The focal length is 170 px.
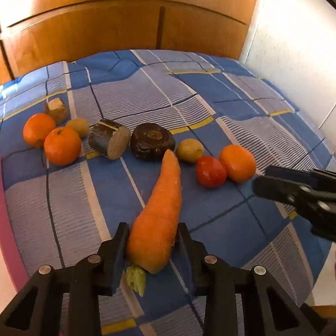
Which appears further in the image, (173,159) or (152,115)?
(152,115)

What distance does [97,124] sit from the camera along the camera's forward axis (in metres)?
0.142

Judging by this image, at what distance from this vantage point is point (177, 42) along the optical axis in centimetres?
39.6

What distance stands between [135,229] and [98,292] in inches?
1.93

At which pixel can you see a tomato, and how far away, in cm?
[211,172], 14.5 cm

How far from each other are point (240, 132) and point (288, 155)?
0.097 meters

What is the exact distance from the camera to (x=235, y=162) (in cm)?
14.9

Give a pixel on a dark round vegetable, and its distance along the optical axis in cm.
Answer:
(152, 141), 15.4 cm

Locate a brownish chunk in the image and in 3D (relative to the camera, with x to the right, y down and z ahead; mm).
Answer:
[56, 110], at (-132, -74, 163)

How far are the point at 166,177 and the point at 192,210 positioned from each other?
3.7cm

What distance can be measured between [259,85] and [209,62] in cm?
15.1

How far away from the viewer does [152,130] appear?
16.2 centimetres

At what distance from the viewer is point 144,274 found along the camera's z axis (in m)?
0.087

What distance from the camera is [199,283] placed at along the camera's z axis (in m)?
0.060

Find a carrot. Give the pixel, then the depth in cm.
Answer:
(159, 216), 10.6 cm

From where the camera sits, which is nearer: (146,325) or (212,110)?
(146,325)

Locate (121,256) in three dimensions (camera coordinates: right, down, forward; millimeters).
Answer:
(-25, 49, 81)

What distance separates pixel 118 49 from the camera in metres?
0.336

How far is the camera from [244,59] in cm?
54.2

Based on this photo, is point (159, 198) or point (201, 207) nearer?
point (159, 198)

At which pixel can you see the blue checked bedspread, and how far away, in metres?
(235, 124), 0.206 metres

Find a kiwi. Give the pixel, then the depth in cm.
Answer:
(190, 150), 15.8 cm

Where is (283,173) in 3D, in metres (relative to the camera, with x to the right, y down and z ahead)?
(0.118, 0.003, 0.142)
